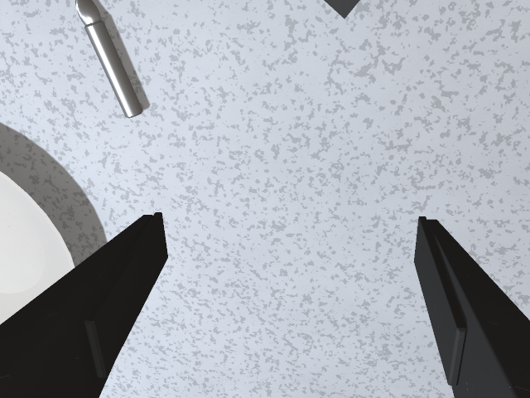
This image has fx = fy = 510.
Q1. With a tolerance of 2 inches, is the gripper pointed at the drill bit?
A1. nope

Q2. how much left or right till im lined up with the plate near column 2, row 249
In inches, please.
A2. 8.5 inches to the left

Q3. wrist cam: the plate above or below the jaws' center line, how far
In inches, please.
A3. 4.9 inches down

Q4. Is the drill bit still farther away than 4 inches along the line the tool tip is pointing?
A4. yep

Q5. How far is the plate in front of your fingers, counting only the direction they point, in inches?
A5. around 7.6 inches

